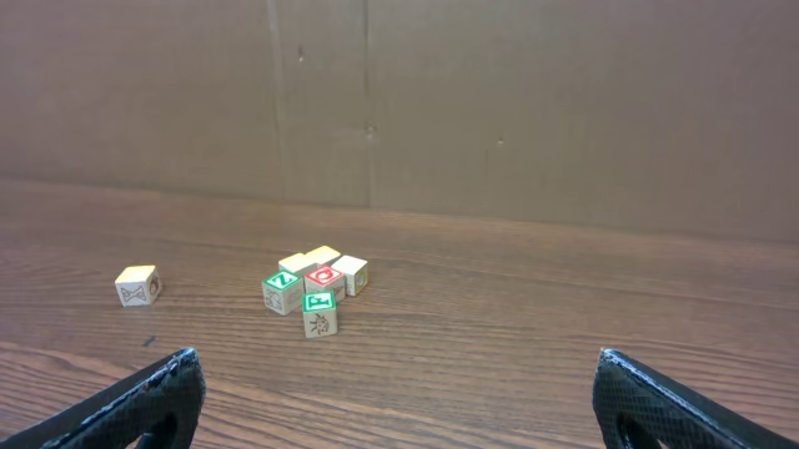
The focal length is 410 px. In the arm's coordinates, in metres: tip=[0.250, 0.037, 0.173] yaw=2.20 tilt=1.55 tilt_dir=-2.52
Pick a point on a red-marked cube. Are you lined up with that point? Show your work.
Red-marked cube: at (326, 278)
Going straight down, the gripper lands: below the image
Gap right in the image ≈ -0.071 m
Gap up in the image ≈ 0.281 m
Image right, in the arm's axes = (cos(yaw), sin(yaw)) = (cos(2.20), sin(2.20)) = (-0.589, 0.808)
Image up, in the arm's axes = (-sin(yaw), cos(yaw)) = (-0.808, -0.589)
Move = gap right * image right + gap up * image up = -0.071 * (-0.589, 0.808) + 0.281 * (-0.808, -0.589) = (-0.185, -0.223) m
Goal = tip + move = (0.250, 0.037) + (-0.185, -0.223) = (0.065, -0.186) m
Distance to move = sqrt((-0.185)^2 + (-0.223)^2) = 0.290 m
Lined up (within 0.02 m)? 0.290 >= 0.02, so no
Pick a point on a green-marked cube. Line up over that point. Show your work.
Green-marked cube: at (284, 286)
Going straight down, the gripper lands: below the image
Gap right in the image ≈ -0.112 m
Gap up in the image ≈ 0.264 m
Image right, in the arm's axes = (cos(yaw), sin(yaw)) = (cos(2.20), sin(2.20)) = (-0.589, 0.808)
Image up, in the arm's axes = (-sin(yaw), cos(yaw)) = (-0.808, -0.589)
Move = gap right * image right + gap up * image up = -0.112 * (-0.589, 0.808) + 0.264 * (-0.808, -0.589) = (-0.147, -0.246) m
Goal = tip + move = (0.250, 0.037) + (-0.147, -0.246) = (0.103, -0.209) m
Distance to move = sqrt((-0.147)^2 + (-0.246)^2) = 0.287 m
Lined up to begin with (within 0.02 m)? 0.287 >= 0.02, so no
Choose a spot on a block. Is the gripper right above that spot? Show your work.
Block: at (137, 282)
Going straight down, the gripper lands: below the image
Gap right in the image ≈ -0.264 m
Gap up in the image ≈ 0.273 m
Image right, in the arm's axes = (cos(yaw), sin(yaw)) = (cos(2.20), sin(2.20)) = (-0.589, 0.808)
Image up, in the arm's axes = (-sin(yaw), cos(yaw)) = (-0.808, -0.589)
Move = gap right * image right + gap up * image up = -0.264 * (-0.589, 0.808) + 0.273 * (-0.808, -0.589) = (-0.065, -0.374) m
Goal = tip + move = (0.250, 0.037) + (-0.065, -0.374) = (0.185, -0.337) m
Distance to move = sqrt((-0.065)^2 + (-0.374)^2) = 0.380 m
Lined up (within 0.02 m)? 0.380 >= 0.02, so no
